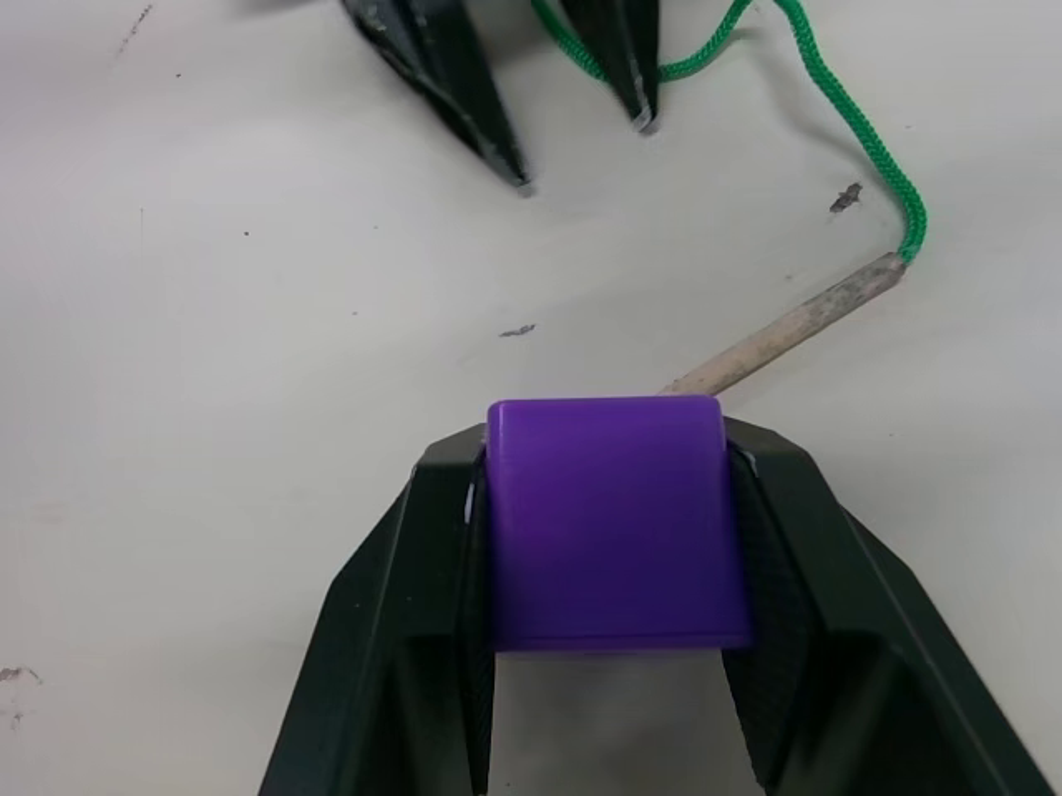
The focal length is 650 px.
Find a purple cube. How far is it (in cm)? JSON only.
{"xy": [608, 518], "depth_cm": 7.4}
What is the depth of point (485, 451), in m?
0.08
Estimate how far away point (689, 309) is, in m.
0.11
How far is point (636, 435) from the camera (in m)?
0.08
